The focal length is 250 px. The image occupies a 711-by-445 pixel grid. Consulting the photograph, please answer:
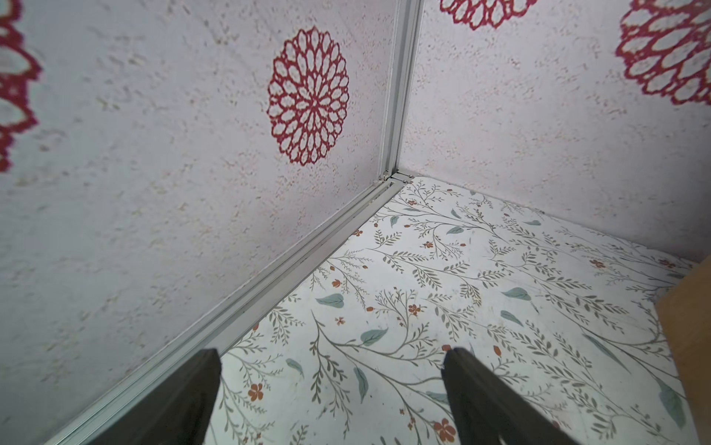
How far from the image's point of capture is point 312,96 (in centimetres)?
36.2

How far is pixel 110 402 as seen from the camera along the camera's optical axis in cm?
23.2

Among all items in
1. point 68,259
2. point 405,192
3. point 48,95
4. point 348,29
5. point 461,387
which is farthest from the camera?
point 405,192

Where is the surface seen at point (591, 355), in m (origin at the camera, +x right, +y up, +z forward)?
(0.261, -0.130, 0.255)

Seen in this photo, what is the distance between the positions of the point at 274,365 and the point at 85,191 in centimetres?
21.3

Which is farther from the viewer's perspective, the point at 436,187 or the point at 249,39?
the point at 436,187

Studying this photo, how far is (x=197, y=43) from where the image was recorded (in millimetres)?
229

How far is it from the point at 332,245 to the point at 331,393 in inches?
7.43

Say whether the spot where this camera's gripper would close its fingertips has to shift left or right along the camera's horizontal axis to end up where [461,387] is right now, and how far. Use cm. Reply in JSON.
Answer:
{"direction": "right", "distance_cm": 4.2}

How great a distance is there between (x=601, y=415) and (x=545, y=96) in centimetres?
40.1

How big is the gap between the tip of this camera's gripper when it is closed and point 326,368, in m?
0.168

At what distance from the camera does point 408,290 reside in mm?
312

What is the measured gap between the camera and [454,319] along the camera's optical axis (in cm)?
28.1

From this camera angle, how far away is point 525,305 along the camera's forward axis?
0.984ft

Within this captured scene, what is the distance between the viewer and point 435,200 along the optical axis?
0.475 metres

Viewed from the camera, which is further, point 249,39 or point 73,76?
point 249,39

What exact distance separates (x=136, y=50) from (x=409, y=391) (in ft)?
1.161

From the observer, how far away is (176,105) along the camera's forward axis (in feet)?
0.760

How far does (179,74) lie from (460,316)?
1.210 feet

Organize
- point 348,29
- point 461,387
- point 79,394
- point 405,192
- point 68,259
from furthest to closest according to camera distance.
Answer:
point 405,192 > point 348,29 > point 79,394 > point 68,259 > point 461,387

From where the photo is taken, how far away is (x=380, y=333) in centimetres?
26.7

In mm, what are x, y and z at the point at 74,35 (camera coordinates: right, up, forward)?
(-181, 120, 170)

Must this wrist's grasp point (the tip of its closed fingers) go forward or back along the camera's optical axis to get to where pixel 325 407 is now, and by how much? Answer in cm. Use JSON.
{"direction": "forward", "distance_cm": 12.0}

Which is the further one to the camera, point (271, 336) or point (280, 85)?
point (280, 85)

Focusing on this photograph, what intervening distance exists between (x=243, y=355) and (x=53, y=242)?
178 mm

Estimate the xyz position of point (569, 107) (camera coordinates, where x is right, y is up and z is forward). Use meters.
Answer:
(0.359, 0.164, 0.385)

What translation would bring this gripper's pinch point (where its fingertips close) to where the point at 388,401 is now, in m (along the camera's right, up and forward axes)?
(0.044, -0.099, 0.124)
